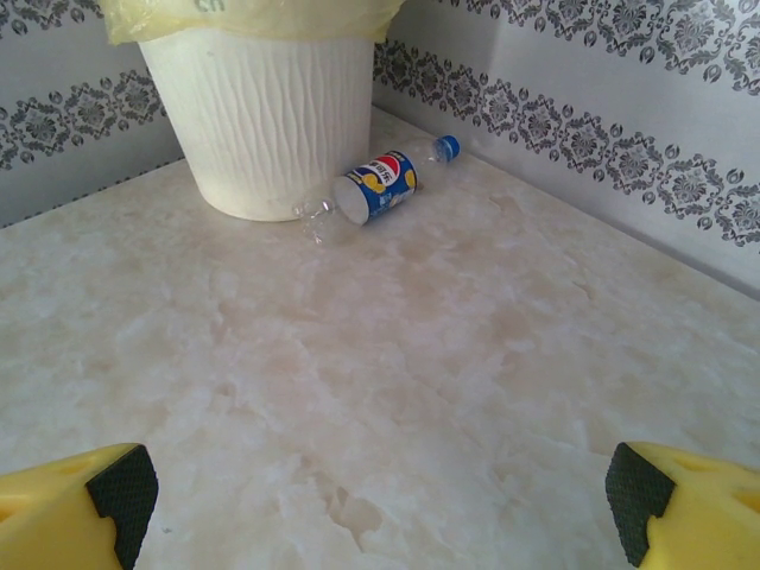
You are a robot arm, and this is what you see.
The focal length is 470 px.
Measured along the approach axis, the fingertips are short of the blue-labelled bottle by forty-three centimetres.
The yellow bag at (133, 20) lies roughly forty-five centimetres from the fingertips.
